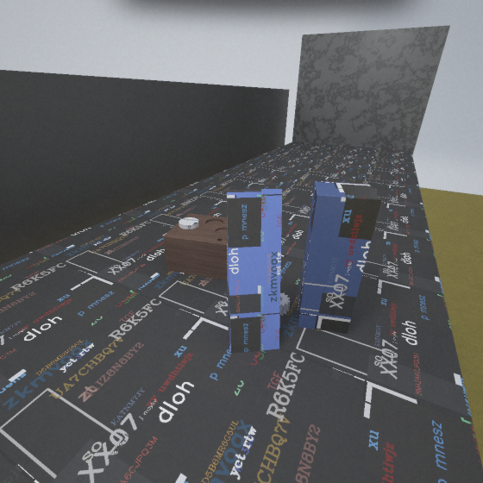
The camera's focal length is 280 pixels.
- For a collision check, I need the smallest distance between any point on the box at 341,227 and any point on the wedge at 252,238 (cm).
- ~3 centimetres
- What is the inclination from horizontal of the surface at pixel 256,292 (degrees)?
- ~76 deg
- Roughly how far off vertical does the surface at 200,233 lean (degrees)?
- ~90 deg
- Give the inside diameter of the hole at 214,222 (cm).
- ~3 centimetres
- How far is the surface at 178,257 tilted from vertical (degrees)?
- ~0 deg
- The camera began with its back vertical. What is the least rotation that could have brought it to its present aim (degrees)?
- ~28 deg
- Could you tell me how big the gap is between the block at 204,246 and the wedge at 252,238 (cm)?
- ~9 centimetres
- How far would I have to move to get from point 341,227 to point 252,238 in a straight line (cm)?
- ~9 centimetres
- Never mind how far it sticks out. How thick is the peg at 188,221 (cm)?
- ~3 centimetres
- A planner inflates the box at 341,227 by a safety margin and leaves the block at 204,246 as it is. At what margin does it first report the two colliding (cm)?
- ~10 centimetres
